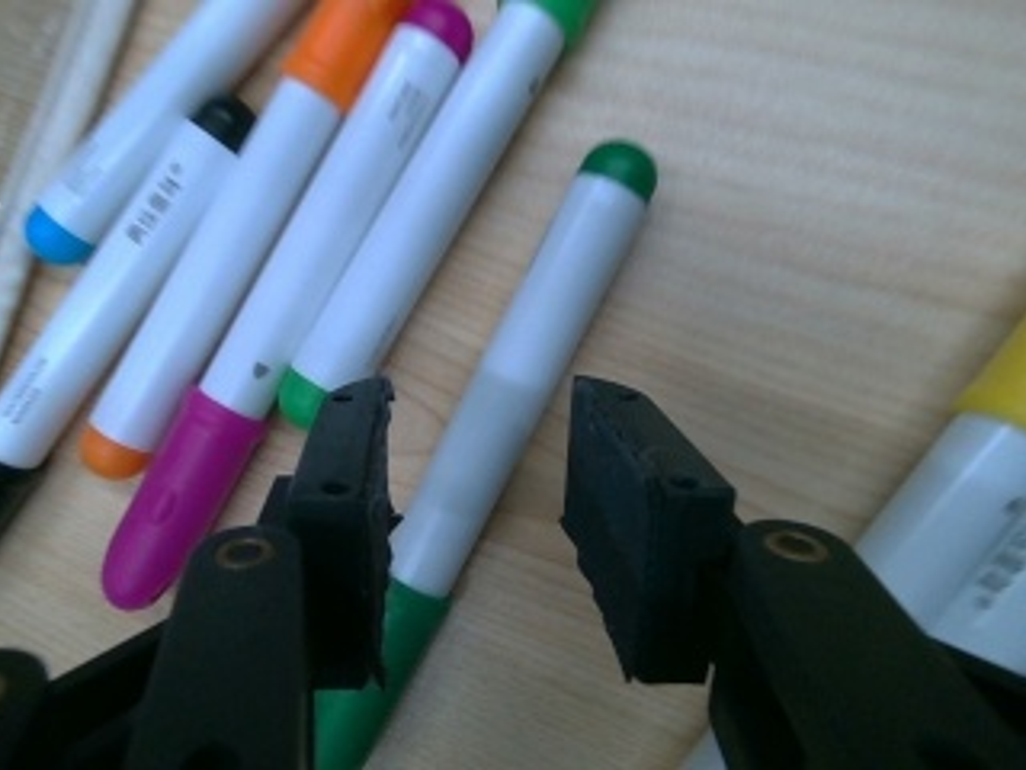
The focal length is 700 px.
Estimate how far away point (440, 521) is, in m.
0.13
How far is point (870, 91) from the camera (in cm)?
13.0
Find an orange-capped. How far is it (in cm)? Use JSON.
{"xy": [325, 56], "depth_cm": 13.5}
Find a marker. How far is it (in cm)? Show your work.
Position in the image: (601, 216)
Edge pixels: (444, 440), (507, 472)
Size in the image = √((507 - 444)² + (472 - 440)²) = 71 px
True size ≈ 1.3 cm
Distance = focal length × true size / size in the image = 700 × 1.3 / 71 = 12.8 cm
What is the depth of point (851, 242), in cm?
12.9
